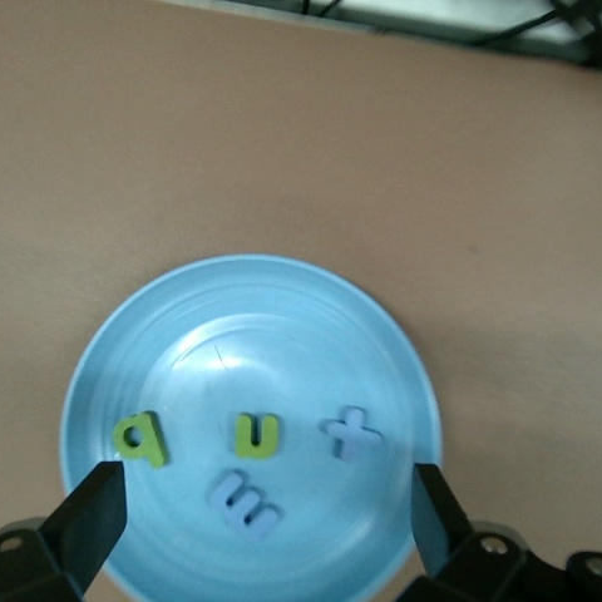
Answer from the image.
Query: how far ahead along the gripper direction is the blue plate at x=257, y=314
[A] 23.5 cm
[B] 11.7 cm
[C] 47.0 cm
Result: B
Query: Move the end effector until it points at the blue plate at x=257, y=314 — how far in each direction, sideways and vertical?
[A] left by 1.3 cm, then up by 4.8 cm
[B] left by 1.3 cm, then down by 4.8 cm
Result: A
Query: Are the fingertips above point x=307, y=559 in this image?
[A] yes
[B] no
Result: A
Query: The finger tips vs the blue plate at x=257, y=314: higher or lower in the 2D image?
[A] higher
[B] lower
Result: B
